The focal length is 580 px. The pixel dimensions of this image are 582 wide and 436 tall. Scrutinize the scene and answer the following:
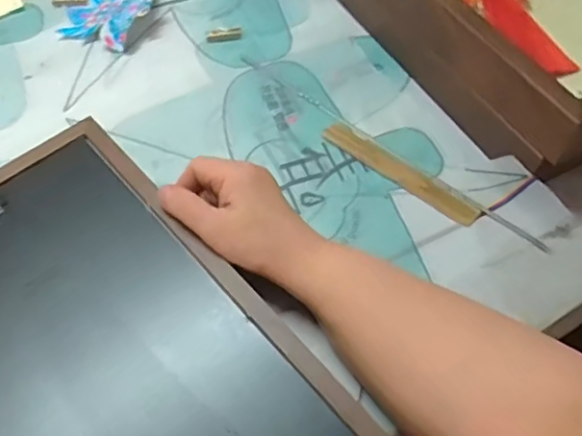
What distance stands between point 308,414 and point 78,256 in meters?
0.19

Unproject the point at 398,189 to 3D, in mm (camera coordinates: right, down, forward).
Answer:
(87, -23, 467)

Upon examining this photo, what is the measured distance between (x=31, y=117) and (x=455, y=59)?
37.4 cm

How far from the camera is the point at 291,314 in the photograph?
37.7 centimetres

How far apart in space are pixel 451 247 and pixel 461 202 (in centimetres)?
3.9

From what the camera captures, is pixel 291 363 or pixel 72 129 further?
pixel 72 129

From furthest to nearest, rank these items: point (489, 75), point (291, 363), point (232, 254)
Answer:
point (489, 75) → point (232, 254) → point (291, 363)

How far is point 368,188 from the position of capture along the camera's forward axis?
0.47 metres

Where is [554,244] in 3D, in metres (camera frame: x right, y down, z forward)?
(0.202, 0.020, 0.445)

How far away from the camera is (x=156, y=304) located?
1.242ft

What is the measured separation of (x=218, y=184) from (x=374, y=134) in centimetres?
17.3

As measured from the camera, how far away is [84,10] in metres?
0.60

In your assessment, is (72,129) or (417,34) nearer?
(72,129)

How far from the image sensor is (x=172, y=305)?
37.7cm

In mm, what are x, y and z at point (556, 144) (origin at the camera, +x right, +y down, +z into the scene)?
(190, -53, 416)

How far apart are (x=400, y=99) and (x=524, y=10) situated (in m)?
0.13

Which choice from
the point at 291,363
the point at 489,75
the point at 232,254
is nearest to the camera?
the point at 291,363

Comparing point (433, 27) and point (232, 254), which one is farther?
point (433, 27)

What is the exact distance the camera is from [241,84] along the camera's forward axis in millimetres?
540

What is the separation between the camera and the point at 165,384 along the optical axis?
1.155ft

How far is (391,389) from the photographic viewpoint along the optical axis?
1.131ft

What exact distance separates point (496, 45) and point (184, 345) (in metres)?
0.31

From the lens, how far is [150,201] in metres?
0.41
